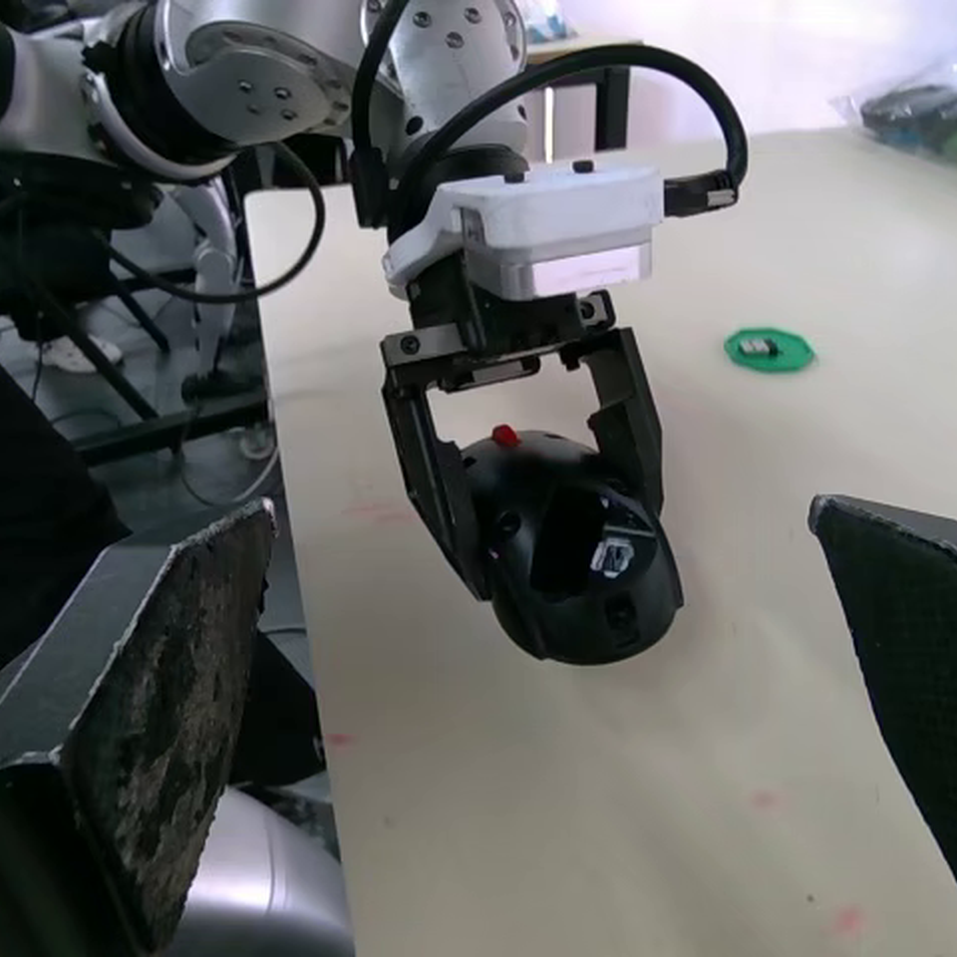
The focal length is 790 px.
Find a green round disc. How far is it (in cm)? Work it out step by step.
Pixel: (762, 349)
Opposite edges: (726, 350), (812, 350)
Size in pixels = 812 − 726 = 86 px
True size ≈ 4.8 cm
Depth = focal length × true size ÷ size in pixels = 790 × 4.8 ÷ 86 = 44.1 cm
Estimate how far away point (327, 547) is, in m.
0.332
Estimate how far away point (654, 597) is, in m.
0.231
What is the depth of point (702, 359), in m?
0.443
